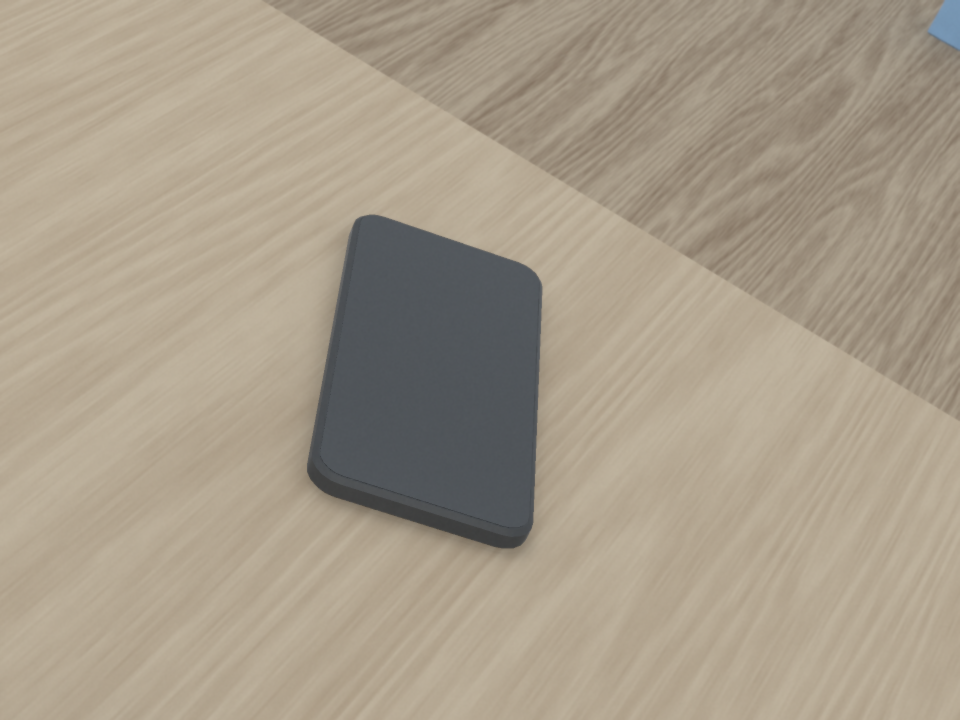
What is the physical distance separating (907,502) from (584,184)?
1897 mm

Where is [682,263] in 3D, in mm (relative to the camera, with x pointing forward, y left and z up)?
(752, -76, 36)

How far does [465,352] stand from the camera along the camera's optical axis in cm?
64.5

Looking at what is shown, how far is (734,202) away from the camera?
266.8 centimetres

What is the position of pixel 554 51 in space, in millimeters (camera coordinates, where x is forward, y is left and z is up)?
(2816, -104, 431)

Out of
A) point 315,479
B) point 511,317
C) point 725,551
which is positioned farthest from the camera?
point 511,317

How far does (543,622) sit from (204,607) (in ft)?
0.33

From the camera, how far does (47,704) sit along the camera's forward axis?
1.596 feet

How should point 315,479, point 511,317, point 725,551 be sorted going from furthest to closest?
1. point 511,317
2. point 725,551
3. point 315,479

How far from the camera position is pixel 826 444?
69.4 centimetres

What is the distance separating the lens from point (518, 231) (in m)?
0.73

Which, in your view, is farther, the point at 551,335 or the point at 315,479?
the point at 551,335

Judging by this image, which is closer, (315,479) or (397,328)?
(315,479)

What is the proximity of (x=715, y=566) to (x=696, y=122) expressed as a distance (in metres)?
2.23

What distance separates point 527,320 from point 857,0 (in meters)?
2.82

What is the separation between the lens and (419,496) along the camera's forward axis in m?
0.58

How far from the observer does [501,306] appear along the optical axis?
2.205 feet

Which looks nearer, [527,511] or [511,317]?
[527,511]

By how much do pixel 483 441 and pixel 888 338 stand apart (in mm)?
1996

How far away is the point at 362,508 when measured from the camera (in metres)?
0.58

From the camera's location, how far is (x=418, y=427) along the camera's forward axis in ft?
1.99

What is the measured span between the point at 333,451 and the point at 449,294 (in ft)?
0.33

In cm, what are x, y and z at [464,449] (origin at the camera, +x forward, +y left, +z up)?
(60.6, 0.5, -2.7)
